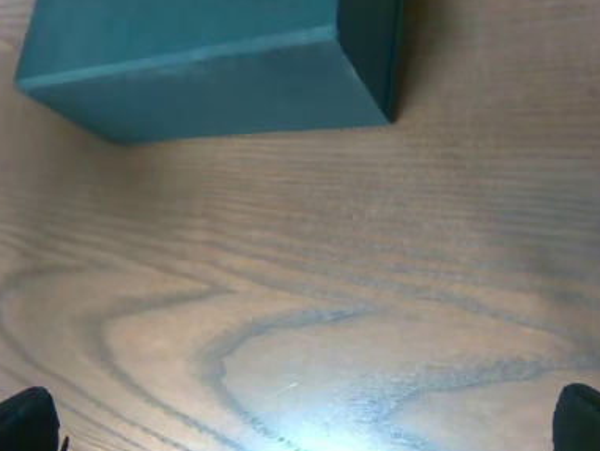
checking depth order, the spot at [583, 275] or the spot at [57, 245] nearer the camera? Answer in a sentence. The closer one is the spot at [583, 275].
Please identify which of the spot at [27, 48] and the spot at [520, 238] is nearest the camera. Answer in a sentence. The spot at [520, 238] is in front.
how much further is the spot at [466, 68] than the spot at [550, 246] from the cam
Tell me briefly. By about 0.040 m.
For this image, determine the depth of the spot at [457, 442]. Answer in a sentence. Its depth is about 0.216 m.
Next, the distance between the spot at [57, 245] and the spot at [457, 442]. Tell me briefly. 0.291 m or so.
